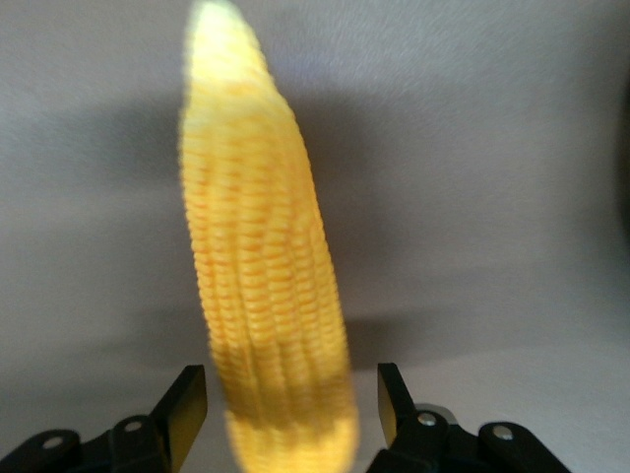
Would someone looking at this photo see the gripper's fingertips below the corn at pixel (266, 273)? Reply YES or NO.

YES

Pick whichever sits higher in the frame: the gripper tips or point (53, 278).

point (53, 278)

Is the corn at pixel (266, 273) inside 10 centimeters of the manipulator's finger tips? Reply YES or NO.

YES

